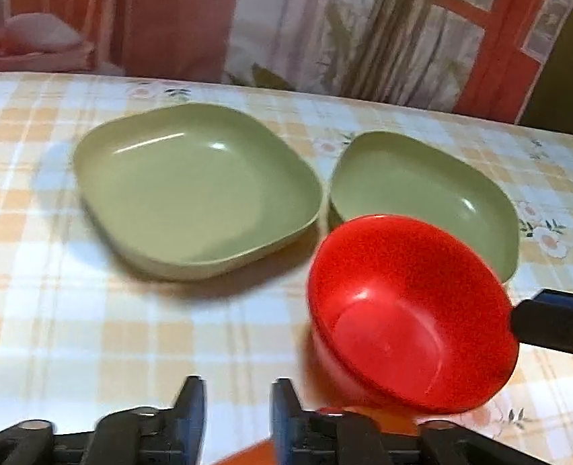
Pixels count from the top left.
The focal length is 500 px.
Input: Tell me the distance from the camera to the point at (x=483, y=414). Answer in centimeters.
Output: 25.4 centimeters.
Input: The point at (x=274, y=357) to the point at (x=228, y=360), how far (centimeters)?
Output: 2.4 centimeters.
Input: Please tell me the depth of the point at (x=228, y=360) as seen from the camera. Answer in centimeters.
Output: 24.4 centimeters.
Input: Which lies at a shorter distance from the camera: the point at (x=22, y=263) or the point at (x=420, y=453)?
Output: The point at (x=420, y=453).
